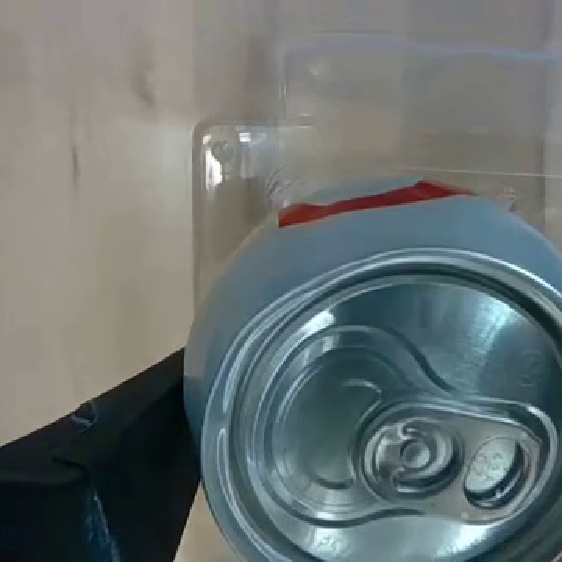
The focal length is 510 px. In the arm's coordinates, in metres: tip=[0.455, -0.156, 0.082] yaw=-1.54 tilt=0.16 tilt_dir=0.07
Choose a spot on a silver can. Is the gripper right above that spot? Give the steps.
Silver can: at (400, 409)
Where the gripper would land: (387, 366)
Error right in the image ≈ -0.001 m
Error up in the image ≈ 0.005 m (as if seen from straight overhead; perspective puts the point's pixel below the landing spot)
Image right, in the arm's axes = (cos(yaw), sin(yaw)) = (cos(-1.54), sin(-1.54)) = (0.031, -1.000)
Image up, in the arm's axes = (-sin(yaw), cos(yaw)) = (1.000, 0.031)
Move = error right × image right + error up × image up = -0.001 × (0.031, -1.000) + 0.005 × (1.000, 0.031) = (0.005, 0.001) m
Goal = tip + move = (0.455, -0.156) + (0.005, 0.001) = (0.460, -0.155) m
Length of the move = √(0.005² + 0.001²) = 0.005 m
Lined up (within 0.02 m)? 0.005 < 0.02, so yes
